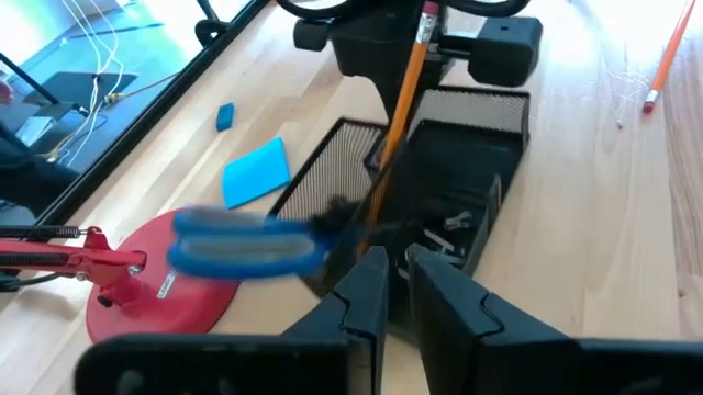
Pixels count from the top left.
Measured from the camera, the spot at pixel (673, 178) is 26.0 cm away.
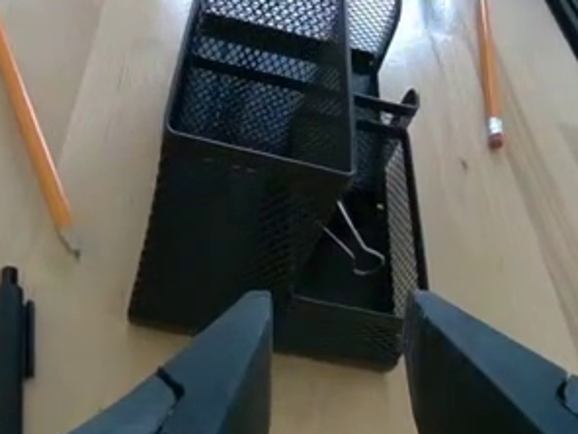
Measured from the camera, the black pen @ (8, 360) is 21.0 cm away.
